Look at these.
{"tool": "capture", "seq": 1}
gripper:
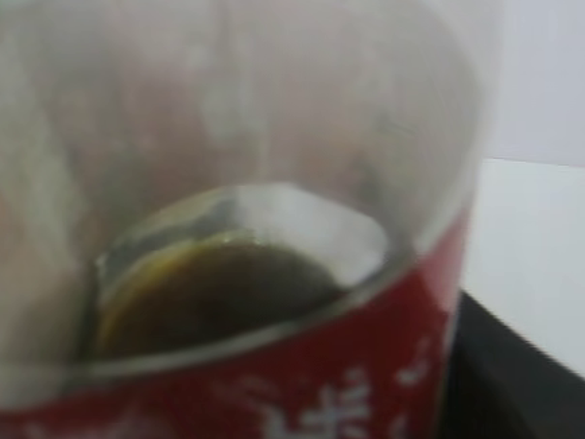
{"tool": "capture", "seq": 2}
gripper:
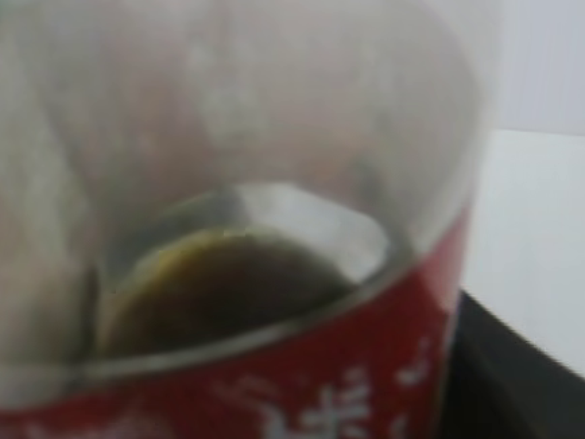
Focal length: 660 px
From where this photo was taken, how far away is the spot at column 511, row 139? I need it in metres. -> 0.411 meters
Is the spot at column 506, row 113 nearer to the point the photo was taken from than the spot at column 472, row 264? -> no
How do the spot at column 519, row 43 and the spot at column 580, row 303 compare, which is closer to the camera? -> the spot at column 580, row 303
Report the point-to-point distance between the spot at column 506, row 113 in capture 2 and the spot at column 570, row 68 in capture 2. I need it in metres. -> 0.044 meters
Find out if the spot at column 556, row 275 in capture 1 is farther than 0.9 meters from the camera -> no
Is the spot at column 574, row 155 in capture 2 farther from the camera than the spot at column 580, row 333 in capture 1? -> yes
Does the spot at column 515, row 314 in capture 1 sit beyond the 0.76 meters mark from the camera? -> no
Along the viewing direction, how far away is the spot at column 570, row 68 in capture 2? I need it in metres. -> 0.389 meters
